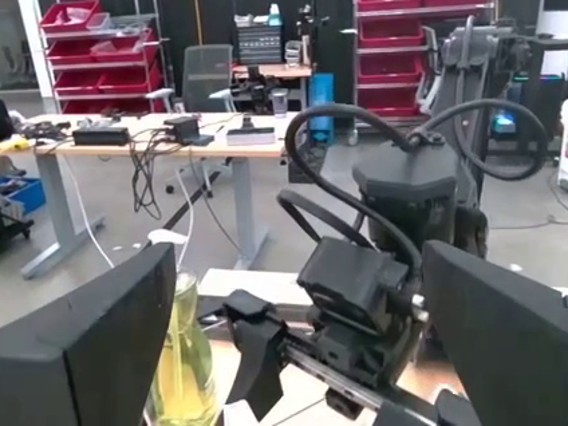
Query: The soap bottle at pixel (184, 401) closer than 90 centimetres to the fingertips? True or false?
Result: True.
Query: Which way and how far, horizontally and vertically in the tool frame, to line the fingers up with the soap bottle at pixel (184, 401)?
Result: 9.4 centimetres to the left; 30.8 centimetres down.
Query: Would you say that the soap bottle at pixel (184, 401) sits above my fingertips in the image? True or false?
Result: False.
